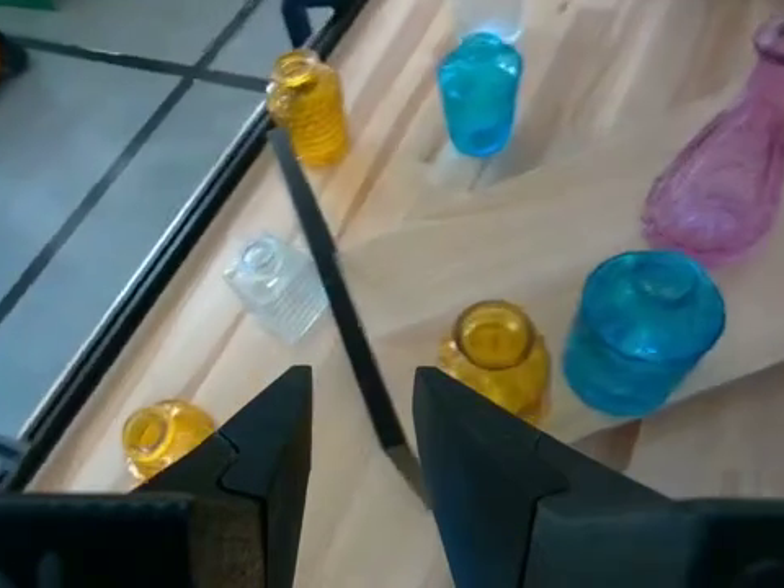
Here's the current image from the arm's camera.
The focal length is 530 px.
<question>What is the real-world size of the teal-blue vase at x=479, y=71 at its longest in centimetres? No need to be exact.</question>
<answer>10</answer>
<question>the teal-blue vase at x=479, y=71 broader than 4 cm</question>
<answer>Yes</answer>
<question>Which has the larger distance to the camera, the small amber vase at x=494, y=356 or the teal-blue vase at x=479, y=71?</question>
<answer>teal-blue vase</answer>
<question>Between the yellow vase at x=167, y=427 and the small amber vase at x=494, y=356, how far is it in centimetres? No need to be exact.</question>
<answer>21</answer>
